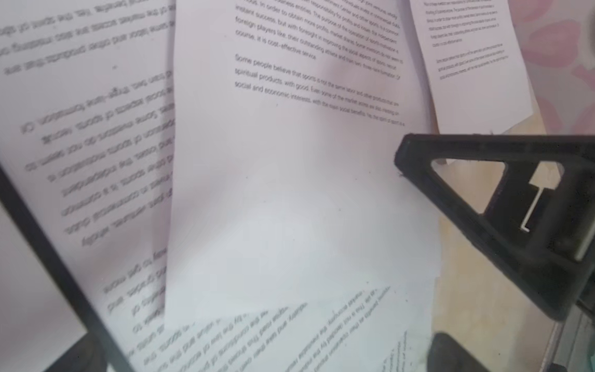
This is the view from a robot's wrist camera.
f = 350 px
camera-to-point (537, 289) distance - 139 mm
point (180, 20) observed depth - 152 mm
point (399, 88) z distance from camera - 257 mm
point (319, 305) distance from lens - 197 mm
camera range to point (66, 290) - 122 mm
